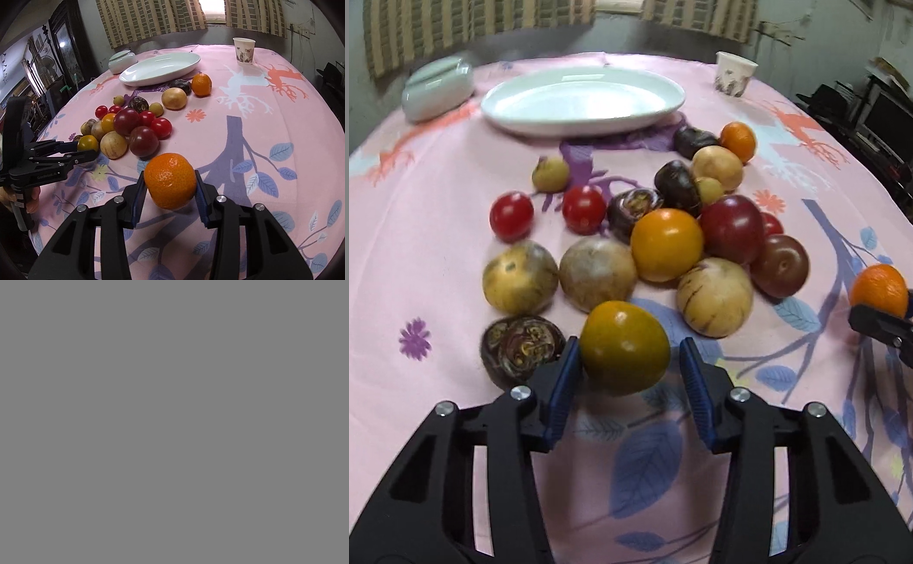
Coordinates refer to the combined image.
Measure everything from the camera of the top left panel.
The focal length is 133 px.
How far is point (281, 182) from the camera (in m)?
0.105
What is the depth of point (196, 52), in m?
0.444
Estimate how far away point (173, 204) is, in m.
0.087
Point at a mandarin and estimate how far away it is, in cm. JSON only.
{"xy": [170, 180], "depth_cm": 8.5}
